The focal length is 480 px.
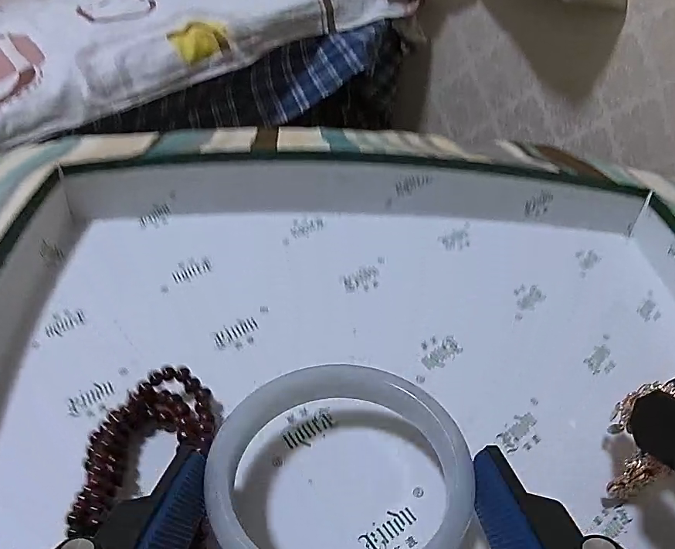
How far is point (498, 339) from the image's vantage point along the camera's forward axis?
184mm

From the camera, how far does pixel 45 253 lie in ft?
0.628

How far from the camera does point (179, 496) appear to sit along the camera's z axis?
0.092 metres

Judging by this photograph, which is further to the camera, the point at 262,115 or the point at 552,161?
the point at 262,115

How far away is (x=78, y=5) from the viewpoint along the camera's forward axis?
0.577 meters

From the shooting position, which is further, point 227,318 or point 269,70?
point 269,70

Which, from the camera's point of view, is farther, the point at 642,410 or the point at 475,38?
the point at 475,38

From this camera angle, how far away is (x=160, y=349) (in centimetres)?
16.6

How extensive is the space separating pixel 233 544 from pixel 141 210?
17.7 centimetres

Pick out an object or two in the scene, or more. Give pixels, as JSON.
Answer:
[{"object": "bangle", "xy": [339, 488]}, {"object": "dark red bead string", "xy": [112, 450]}]

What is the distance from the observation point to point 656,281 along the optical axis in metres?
0.228

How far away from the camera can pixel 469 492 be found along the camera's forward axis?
4.31 inches

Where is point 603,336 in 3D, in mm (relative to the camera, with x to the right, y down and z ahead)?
(120, 25, 191)

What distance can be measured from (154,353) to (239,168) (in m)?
0.098

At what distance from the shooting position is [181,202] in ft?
0.741

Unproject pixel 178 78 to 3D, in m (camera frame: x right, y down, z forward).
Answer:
(-0.198, -0.253, 0.546)

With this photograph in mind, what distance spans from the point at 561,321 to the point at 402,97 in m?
0.865

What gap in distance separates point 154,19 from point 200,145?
40.1cm
